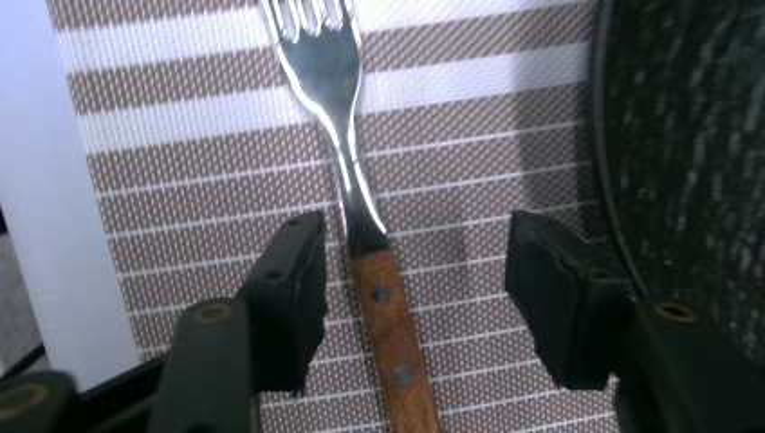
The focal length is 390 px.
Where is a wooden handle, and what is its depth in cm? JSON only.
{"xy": [406, 394], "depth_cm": 12.5}
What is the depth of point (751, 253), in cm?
11.9
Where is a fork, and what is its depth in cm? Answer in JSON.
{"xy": [314, 31], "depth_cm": 11.2}
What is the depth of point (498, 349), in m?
0.132
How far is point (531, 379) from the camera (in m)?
0.135
